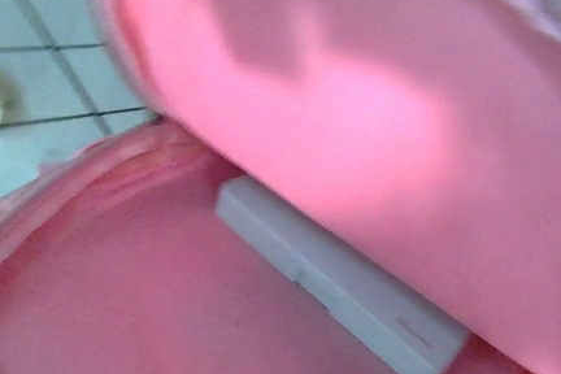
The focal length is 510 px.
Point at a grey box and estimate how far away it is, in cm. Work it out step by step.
Pixel: (342, 283)
Opposite edges: (230, 183), (448, 365)
Span in pixels = √((448 - 230)² + (365 - 183)²) = 284 px
Real span ≈ 18.1 cm
Depth = focal length · real span / span in pixels = 510 · 18.1 / 284 = 32.5 cm
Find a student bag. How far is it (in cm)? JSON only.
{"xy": [173, 331], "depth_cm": 26.8}
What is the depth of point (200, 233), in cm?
32.7
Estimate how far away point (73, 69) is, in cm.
47.2
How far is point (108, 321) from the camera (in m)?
0.259
